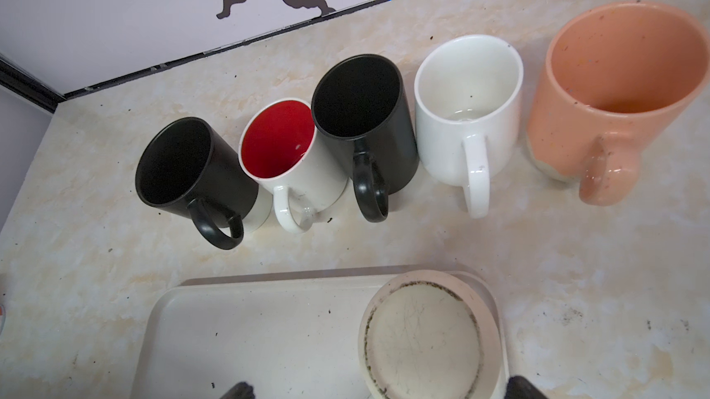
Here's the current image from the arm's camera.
If you packed items into a bag while scanning the picture left to right, would the red-lined white mug at (281,141) go in after the cream-based mug at (631,55)? no
Leave the leftmost of the two items and take the other. Which one gets taken, the cream-based mug at (631,55) or the red-lined white mug at (281,141)? the cream-based mug
In image coordinates where y increases downward, which object has the smaller y value: the cream-based mug at (631,55) or the red-lined white mug at (281,141)? the cream-based mug
